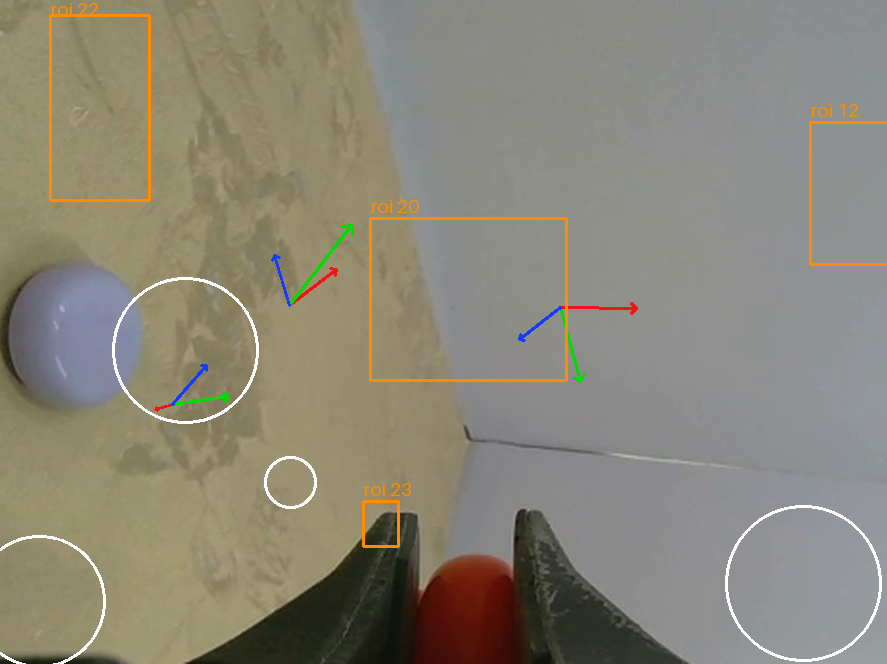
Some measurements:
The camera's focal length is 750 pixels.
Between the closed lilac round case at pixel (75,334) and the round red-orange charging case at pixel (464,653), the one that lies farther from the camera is the closed lilac round case.
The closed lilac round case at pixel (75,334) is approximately 45 millimeters in width.
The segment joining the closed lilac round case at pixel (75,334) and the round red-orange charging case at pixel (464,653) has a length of 187 millimeters.
